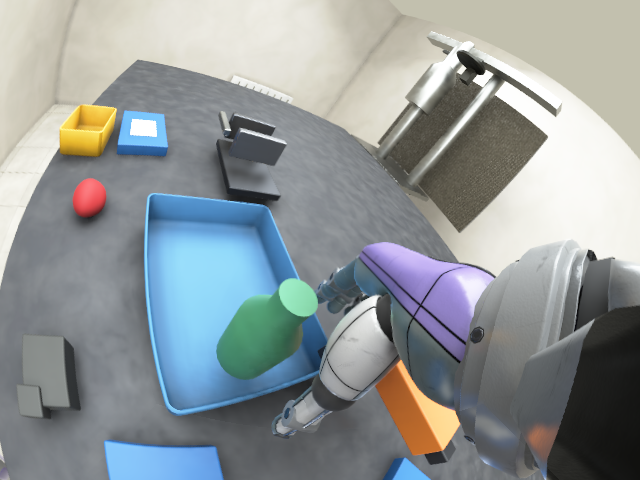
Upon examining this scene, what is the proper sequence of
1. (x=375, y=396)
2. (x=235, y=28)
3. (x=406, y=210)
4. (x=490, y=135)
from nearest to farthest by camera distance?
(x=375, y=396)
(x=406, y=210)
(x=490, y=135)
(x=235, y=28)

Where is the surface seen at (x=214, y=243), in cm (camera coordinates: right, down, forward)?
(-13.1, 0.4, 28.1)

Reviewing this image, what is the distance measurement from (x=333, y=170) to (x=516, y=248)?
1.401m

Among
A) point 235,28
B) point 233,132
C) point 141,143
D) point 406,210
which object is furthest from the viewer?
point 235,28

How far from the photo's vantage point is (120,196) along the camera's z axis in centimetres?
23.8

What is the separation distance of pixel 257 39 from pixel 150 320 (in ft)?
8.099

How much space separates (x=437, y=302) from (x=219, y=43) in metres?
2.478

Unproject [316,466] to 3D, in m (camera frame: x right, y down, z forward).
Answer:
(-0.003, 0.220, 0.162)

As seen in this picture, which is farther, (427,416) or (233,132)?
(233,132)

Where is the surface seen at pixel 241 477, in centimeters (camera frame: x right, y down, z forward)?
(-6.6, 20.0, 12.6)

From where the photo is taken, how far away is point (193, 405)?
0.149 meters

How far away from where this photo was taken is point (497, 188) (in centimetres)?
105.7

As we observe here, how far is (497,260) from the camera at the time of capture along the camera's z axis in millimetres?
1342

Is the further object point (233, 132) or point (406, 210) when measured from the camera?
point (406, 210)

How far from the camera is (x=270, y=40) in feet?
5.575

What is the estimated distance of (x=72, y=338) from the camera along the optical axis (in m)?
0.117

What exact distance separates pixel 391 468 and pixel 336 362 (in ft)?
0.817

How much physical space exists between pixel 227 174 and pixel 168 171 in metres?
0.099

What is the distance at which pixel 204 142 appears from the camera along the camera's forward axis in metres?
0.429

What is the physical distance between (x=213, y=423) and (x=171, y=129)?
1.646ft

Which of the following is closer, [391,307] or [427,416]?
[391,307]

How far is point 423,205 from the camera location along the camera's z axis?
70.64 inches

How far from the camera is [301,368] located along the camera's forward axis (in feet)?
0.764
